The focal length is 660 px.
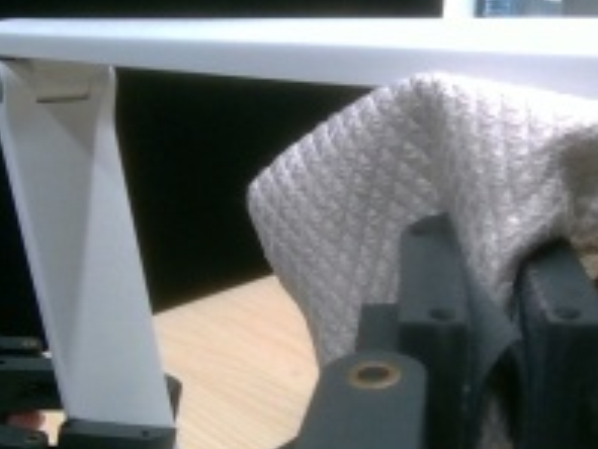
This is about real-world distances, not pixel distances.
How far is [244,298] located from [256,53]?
2.011 feet

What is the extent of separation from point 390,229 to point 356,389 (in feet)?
0.131

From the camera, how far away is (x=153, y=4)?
1.324 m

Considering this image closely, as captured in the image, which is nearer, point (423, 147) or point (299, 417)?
point (423, 147)

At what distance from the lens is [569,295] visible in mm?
74

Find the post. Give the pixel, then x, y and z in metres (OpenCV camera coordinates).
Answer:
[86,271], at (-0.076, 0.017, 0.260)

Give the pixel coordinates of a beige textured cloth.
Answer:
[505,180]

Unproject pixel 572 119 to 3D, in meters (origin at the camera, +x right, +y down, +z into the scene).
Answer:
(0.035, -0.014, 0.081)

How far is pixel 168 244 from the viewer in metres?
1.403

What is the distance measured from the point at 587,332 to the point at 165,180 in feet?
4.368

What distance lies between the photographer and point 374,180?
0.333 ft

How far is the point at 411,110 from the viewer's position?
0.310 ft

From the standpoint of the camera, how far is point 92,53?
7.54 inches

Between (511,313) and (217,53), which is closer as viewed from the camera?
(511,313)

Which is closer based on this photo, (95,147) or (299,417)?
(95,147)

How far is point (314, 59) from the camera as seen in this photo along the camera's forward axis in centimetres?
13.5

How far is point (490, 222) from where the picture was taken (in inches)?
3.37

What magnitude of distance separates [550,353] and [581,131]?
1.17 inches

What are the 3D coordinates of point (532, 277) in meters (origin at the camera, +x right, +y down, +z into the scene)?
(0.029, 0.007, 0.079)
